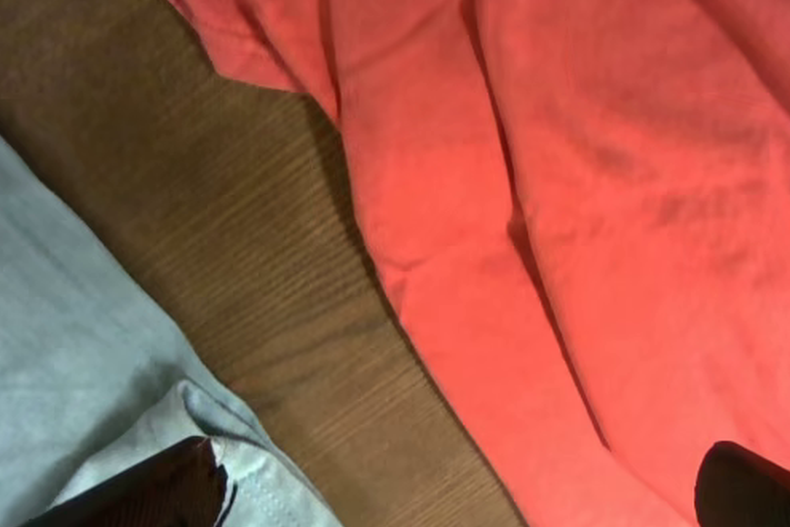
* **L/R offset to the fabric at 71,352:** Left by 14 cm
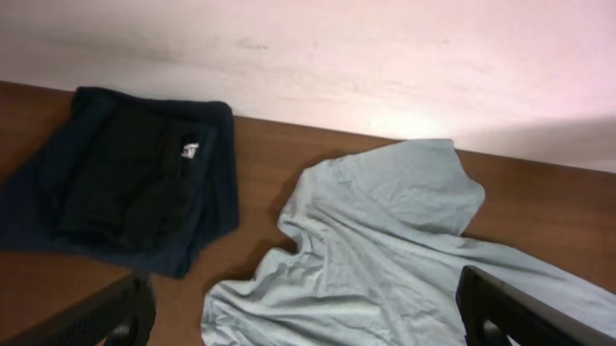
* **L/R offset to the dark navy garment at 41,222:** Left by 33 cm
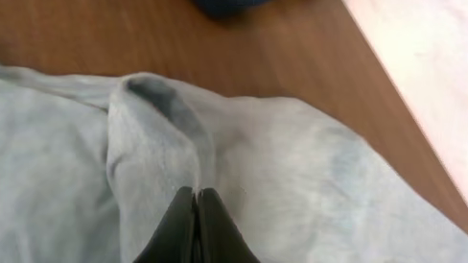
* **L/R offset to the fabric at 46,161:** Left by 6 cm
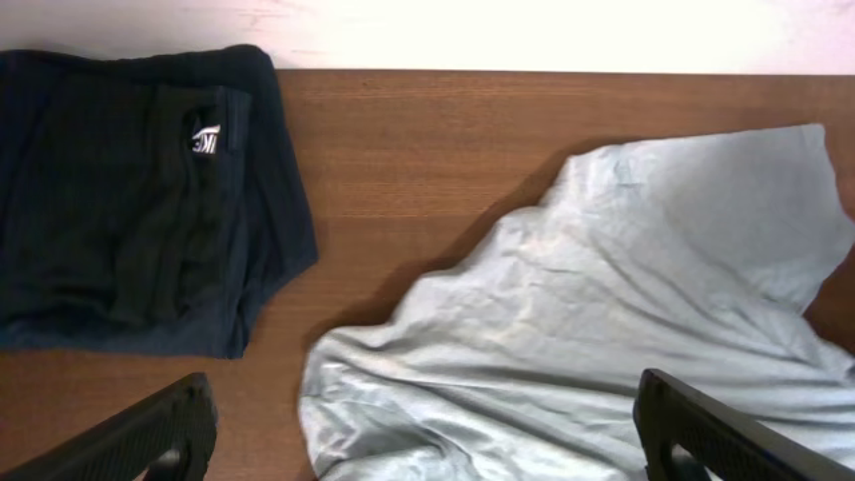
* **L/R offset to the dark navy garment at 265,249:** Left by 14 cm
